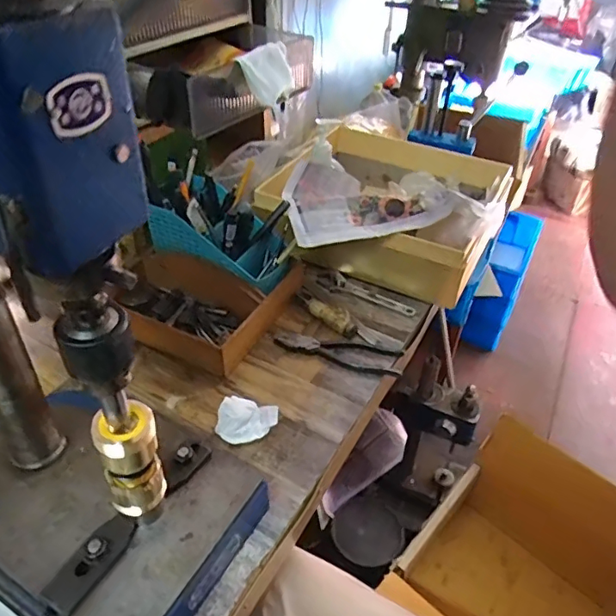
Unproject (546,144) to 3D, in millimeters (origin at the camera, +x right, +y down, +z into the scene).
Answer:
(1121, -770, 2482)

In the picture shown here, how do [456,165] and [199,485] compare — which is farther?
[456,165]

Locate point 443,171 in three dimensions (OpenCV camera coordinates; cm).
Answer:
(22.9, -23.1, 89.5)

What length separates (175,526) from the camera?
428 mm

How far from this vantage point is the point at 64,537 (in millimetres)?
415

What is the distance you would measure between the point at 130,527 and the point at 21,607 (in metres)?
0.102

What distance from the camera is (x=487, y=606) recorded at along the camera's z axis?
2.954 feet

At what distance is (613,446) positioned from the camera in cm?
147.0

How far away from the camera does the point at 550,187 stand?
242.5 centimetres

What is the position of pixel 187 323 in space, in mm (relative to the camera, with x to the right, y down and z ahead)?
(-147, 20, 648)

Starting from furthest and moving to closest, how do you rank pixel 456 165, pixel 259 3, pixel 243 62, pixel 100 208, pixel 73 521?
pixel 456 165 → pixel 259 3 → pixel 243 62 → pixel 73 521 → pixel 100 208

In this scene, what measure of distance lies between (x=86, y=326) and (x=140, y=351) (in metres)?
0.355

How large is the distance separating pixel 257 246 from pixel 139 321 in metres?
0.192

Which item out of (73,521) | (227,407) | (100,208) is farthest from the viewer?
(227,407)

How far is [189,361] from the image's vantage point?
0.613 metres

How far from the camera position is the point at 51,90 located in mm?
200

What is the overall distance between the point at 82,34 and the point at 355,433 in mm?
460

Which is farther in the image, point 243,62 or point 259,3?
point 259,3

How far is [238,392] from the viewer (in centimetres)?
59.7

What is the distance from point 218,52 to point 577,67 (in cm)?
221.5

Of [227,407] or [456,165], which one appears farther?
[456,165]

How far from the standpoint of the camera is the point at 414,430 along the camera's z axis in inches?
50.93

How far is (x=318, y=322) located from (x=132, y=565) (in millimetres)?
365
